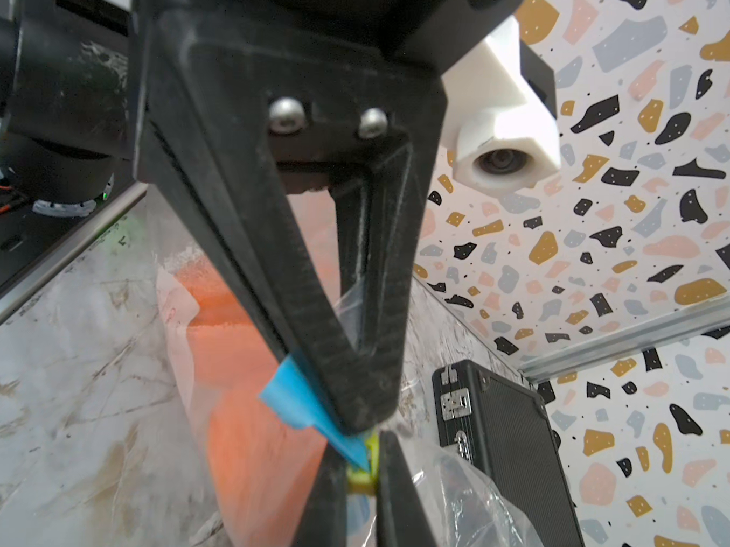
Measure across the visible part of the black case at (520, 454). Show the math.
True size ≈ 24.8 cm
Edges: (443, 367), (576, 517)
Apparent size = √((576 - 443)² + (517 - 367)²) = 200 px
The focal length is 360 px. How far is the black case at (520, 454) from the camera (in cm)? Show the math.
Depth = focal length × true size / apparent size = 360 × 24.8 / 200 = 44.6 cm
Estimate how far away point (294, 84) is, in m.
0.075
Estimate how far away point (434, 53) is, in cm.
9.0
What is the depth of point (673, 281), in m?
0.593
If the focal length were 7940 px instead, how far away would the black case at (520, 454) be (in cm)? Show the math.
Depth = focal length × true size / apparent size = 7940 × 24.8 / 200 = 984.6 cm
